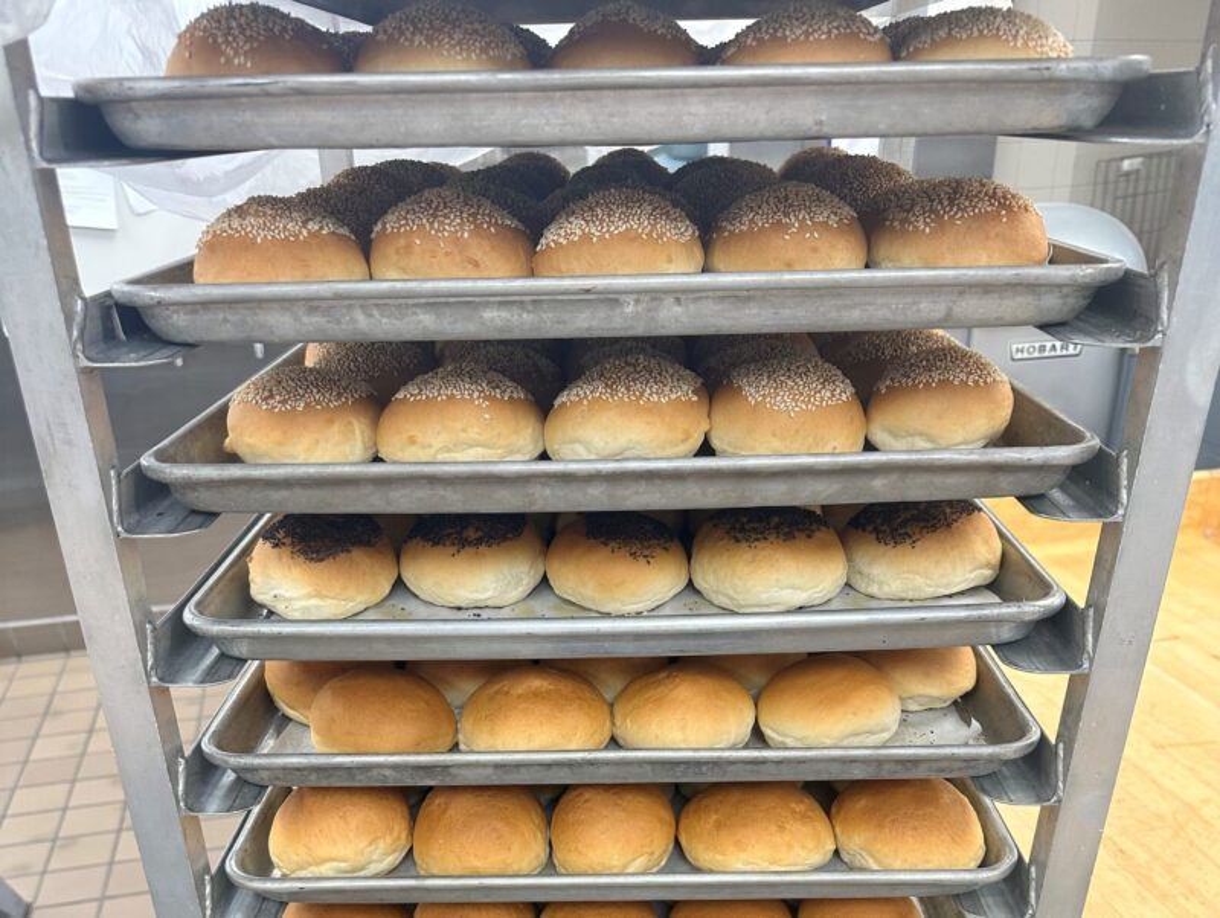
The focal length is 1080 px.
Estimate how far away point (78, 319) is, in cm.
47.6
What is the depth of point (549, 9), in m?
0.73
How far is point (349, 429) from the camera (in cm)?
56.8
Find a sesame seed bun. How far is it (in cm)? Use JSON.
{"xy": [461, 418], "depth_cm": 55.1}
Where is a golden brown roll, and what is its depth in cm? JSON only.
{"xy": [953, 226], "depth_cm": 53.7}
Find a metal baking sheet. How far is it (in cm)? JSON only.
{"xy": [609, 101], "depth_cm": 45.0}
